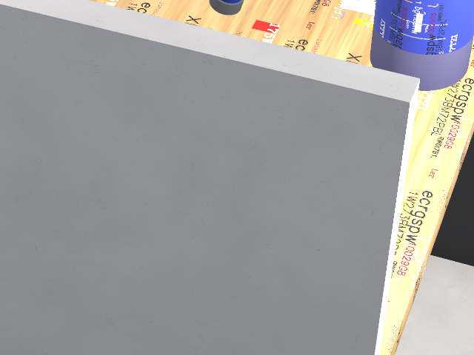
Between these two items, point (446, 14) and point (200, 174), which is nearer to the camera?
point (200, 174)

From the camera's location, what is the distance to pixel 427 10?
3.882 ft

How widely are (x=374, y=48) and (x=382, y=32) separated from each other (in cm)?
2.8

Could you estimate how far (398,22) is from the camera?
1.203m

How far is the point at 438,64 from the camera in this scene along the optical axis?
1.224 meters

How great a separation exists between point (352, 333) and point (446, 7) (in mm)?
436

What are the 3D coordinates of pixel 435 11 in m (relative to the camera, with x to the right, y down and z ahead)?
(0.164, -0.138, 1.183)

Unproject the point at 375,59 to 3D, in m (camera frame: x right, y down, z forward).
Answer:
(0.122, -0.104, 1.254)

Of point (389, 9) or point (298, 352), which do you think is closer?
point (298, 352)

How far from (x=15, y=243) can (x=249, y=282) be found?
15.4 centimetres

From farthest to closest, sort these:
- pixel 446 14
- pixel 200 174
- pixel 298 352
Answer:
pixel 446 14 → pixel 298 352 → pixel 200 174

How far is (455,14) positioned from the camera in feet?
3.903

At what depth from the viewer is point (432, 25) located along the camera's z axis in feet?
3.914

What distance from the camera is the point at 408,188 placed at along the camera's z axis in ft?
3.778

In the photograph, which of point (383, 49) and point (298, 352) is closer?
point (298, 352)

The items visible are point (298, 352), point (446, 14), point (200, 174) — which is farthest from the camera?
point (446, 14)

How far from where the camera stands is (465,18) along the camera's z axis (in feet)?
3.940

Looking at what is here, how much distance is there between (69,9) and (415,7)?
498 millimetres

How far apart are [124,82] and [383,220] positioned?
0.512 ft

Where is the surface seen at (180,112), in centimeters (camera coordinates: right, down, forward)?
(-3.0, -3.5, 75.8)

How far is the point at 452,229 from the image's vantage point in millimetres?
2231

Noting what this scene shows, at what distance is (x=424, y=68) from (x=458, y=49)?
0.033m

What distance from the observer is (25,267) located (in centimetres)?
89.1
